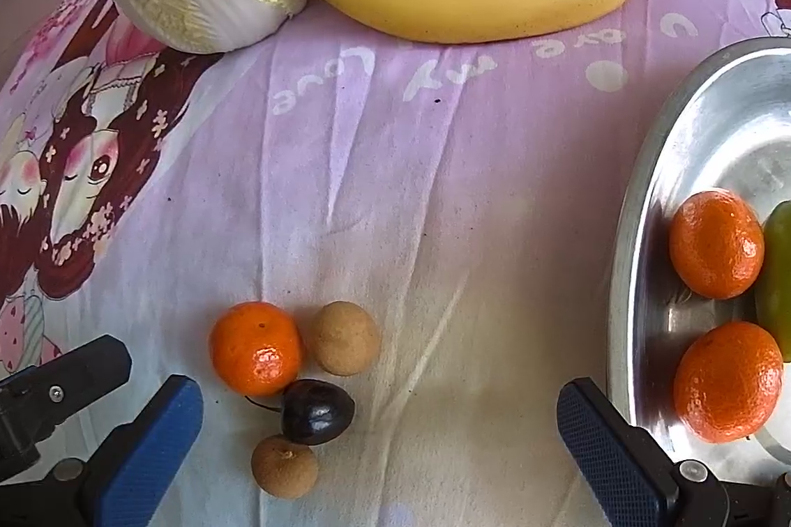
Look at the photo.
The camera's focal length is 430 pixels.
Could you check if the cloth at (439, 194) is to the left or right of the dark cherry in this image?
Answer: right
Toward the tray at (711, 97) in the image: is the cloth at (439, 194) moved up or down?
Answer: up
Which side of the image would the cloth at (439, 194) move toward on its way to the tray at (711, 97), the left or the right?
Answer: right
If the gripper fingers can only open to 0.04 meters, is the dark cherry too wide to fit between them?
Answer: no
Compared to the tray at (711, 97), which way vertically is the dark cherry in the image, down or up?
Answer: down
